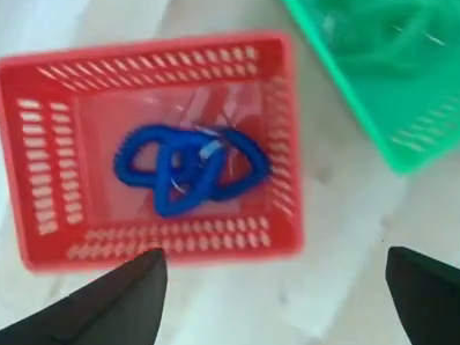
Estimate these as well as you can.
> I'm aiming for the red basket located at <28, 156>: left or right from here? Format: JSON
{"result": "left"}
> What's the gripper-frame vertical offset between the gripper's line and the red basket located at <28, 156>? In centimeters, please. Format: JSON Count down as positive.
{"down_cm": -0.5}
